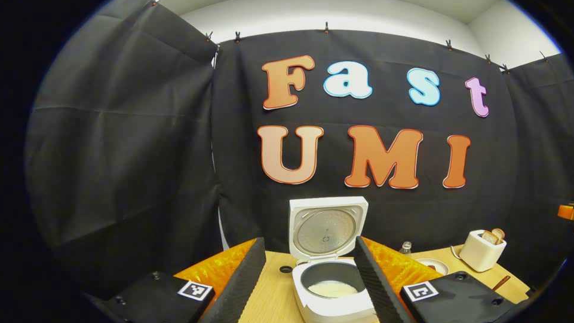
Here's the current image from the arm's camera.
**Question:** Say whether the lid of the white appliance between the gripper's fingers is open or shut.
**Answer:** Open

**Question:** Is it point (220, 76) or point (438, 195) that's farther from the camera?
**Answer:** Point (220, 76).

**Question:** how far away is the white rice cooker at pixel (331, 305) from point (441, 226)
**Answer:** Roughly 32.9 inches in a straight line.

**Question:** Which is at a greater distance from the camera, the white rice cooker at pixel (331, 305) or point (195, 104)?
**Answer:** Point (195, 104).

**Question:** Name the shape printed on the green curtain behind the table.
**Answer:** The curtain is black rather than green, and it has letters on it that spell "Fast UMI".

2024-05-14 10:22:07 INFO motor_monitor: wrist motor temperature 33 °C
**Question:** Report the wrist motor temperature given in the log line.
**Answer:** The wrist motor temperature is 33 °C.

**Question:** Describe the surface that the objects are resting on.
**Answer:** A light wooden tabletop

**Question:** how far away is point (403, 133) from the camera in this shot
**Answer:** The depth is 29.6 inches.

